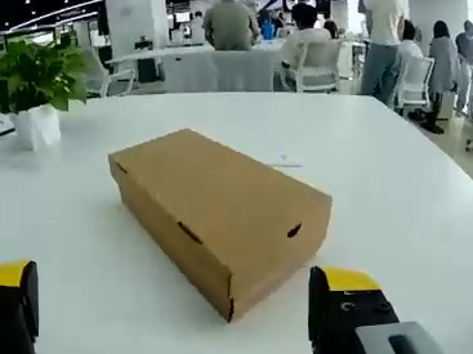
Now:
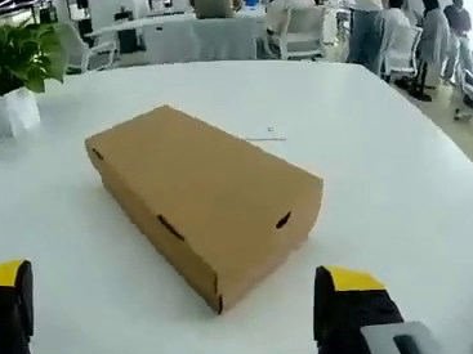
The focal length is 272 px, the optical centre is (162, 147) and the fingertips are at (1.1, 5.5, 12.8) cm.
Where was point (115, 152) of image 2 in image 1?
[138, 166]
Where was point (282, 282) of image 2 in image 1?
[292, 293]
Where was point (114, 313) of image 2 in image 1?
[124, 317]
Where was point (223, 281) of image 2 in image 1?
[236, 284]
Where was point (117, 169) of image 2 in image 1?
[139, 182]
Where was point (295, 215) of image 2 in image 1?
[305, 227]
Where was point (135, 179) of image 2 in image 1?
[157, 191]
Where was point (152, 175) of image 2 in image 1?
[173, 188]
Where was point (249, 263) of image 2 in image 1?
[262, 268]
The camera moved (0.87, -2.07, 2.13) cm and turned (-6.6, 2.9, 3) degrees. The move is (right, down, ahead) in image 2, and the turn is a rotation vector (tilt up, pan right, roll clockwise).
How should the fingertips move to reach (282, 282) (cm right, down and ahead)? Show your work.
Same point in image 1: (292, 293)
Lens distortion: too large to triangulate
Estimated depth ≈ 25.3 cm
Right of the camera ≈ 13.3 cm
Down from the camera ≈ 15.0 cm
From the fingertips = (right, down, depth) − fingertips = (13.3, 15.0, 25.3) − (1.1, 5.5, 12.8) = (12.2, 9.5, 12.5) cm
Would closing now pinch that exact spot? no
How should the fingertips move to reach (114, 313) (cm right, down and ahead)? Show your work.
Same point in image 1: (124, 317)
Lens distortion: noticeable, but triangulation still works here
Without the rotation = (124, 317) rotated by (6.6, -2.9, -3) degrees = (120, 279)
Shift in y = 279 − 313 = -34 px
Pixels from centre = 279 − 147 = 132 px
Depth = (focal length × move down − pixels from centre × move ahead) ÷ shift = (272 × (-2.07) − 132 × 2.13) ÷ (-34) = (-563.04 − 281.16) ÷ (-34) = -844.2 ÷ (-34) = 24.8 cm
Right of the camera ≈ -5.2 cm
Down from the camera ≈ 17.8 cm
From the fingertips = (right, down, depth) − fingertips = (-5.2, 17.8, 24.8) − (1.1, 5.5, 12.8) = (-6.3, 12.3, 12.0) cm
Would closing now pinch that exact spot? no
